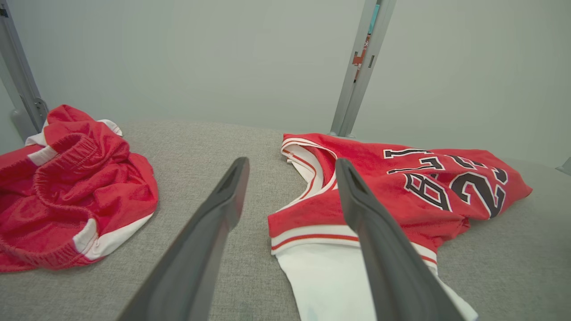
I'd like the distance from the camera to the grey metal post located at (362, 78). Use centimetres.
=> Approximately 66.7 cm.
Guess how far the spot at pixel (219, 231) is from the lens. Use centimetres.
=> Approximately 7.1 cm.
depth of the spot at pixel (151, 152)
Use centimetres.
=> Approximately 30.8 cm.
Say how far the grey metal post located at (362, 78) is from the spot at pixel (219, 231). Use centimetres.
=> Approximately 69.8 cm.
the depth at the spot at pixel (442, 253) (centimetres)?
=> Approximately 22.4 cm.
Which object, the spot at pixel (242, 147) or the spot at pixel (97, 154), has more distance to the camera?
=> The spot at pixel (242, 147).
Which has more distance from the camera: the spot at pixel (96, 178) or the spot at pixel (120, 265)?
=> The spot at pixel (96, 178).
how far between the spot at pixel (97, 154) and the spot at pixel (120, 265)
Use centimetres.
=> Approximately 11.2 cm.
